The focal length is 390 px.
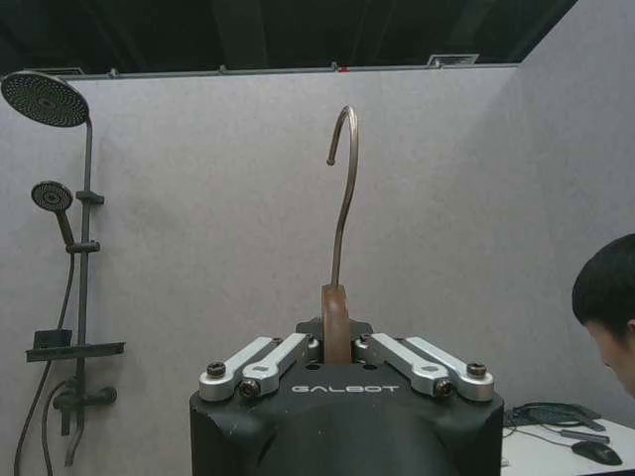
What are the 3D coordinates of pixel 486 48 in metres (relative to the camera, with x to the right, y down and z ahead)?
(1.937, -2.145, 4.301)

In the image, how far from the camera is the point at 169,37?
3.749 meters

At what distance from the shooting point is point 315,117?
1612 millimetres

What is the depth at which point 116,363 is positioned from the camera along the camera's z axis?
1377mm

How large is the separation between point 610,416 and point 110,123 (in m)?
2.135

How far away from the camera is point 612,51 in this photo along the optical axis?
4.069ft

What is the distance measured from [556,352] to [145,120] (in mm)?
1860

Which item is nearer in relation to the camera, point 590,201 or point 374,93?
point 590,201

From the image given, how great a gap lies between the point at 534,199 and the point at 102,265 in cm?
173.0

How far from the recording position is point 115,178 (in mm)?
1509

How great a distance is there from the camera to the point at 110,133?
5.069 ft

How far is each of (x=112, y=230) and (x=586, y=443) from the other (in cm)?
166.5

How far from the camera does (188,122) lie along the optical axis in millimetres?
1574

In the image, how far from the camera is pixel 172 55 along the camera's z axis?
3989 millimetres

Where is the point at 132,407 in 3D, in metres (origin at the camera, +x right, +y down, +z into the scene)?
(-0.633, 0.587, 1.351)
